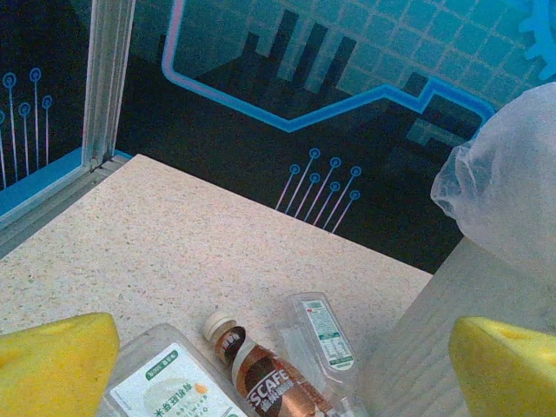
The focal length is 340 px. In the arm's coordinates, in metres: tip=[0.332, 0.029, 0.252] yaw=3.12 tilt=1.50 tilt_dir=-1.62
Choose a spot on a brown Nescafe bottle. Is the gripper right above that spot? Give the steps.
Brown Nescafe bottle: at (265, 380)
Spot straight below the gripper: below the picture
Error right in the picture ≈ 0.060 m
Error up in the picture ≈ 0.106 m
Picture right, in the arm's axes = (cos(yaw), sin(yaw)) = (cos(3.12), sin(3.12)) = (-1.000, 0.022)
Picture up, in the arm's axes = (-sin(yaw), cos(yaw)) = (-0.022, -1.000)
Move = error right × picture right + error up × picture up = 0.060 × (-1.000, 0.022) + 0.106 × (-0.022, -1.000) = (-0.062, -0.105) m
Goal = tip + move = (0.332, 0.029) + (-0.062, -0.105) = (0.270, -0.076) m
Distance to move = √((-0.062)² + (-0.105)²) = 0.122 m
Lined up (within 0.02 m)? 0.122 ≥ 0.02, so no
